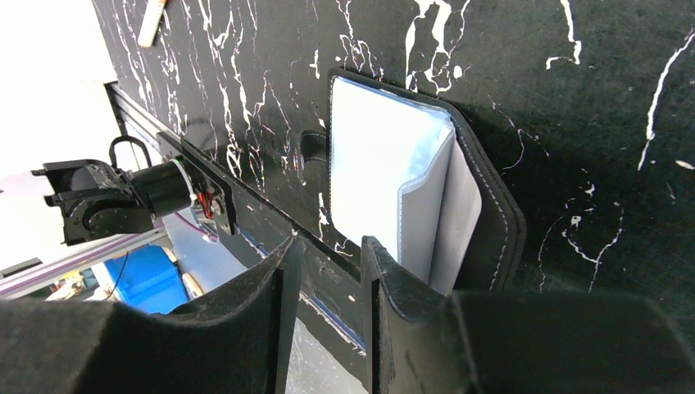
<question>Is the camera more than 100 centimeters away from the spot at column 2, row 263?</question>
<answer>no</answer>
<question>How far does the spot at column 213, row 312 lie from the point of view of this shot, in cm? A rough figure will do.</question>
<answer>7 centimeters from the camera.</answer>
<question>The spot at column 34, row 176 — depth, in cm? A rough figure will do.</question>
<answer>It's about 34 centimeters away.</answer>
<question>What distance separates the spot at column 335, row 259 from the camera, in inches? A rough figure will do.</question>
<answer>11 inches from the camera.</answer>
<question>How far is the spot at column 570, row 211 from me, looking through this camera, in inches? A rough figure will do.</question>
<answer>Approximately 5 inches.</answer>
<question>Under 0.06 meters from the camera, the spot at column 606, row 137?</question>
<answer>no</answer>
